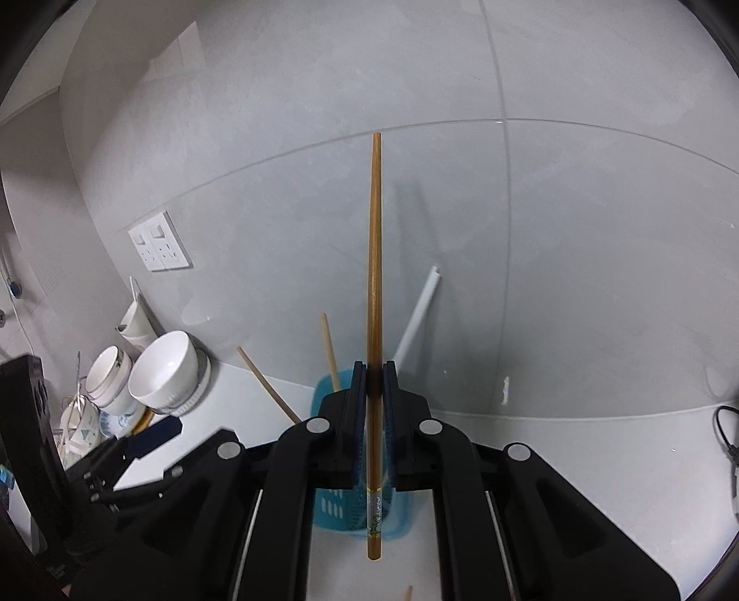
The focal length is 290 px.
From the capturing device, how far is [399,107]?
0.147 metres

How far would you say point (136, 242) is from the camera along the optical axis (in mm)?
344

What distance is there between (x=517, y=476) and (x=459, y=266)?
171mm

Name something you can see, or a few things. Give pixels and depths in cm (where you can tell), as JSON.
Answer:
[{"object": "darker brown chopstick", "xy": [374, 258]}, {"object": "holder", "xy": [330, 508], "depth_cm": 22.2}]

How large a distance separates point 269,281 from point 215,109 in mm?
190

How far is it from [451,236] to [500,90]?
0.109m

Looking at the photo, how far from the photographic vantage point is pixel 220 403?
43.7cm

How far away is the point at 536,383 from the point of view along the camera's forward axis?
0.263 meters

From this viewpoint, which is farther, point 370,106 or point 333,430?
point 370,106

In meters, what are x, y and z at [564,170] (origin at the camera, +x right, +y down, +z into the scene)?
(0.117, -0.082, 0.135)

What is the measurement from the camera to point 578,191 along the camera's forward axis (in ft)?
0.457

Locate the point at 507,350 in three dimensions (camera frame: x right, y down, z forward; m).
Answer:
(0.124, 0.046, 0.247)

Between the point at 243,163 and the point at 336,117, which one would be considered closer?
the point at 336,117

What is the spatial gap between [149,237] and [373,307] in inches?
15.89

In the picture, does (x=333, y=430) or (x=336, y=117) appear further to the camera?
(x=336, y=117)

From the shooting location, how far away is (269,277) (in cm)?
29.1

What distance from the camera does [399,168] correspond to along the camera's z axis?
175 mm

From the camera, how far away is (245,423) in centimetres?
39.7
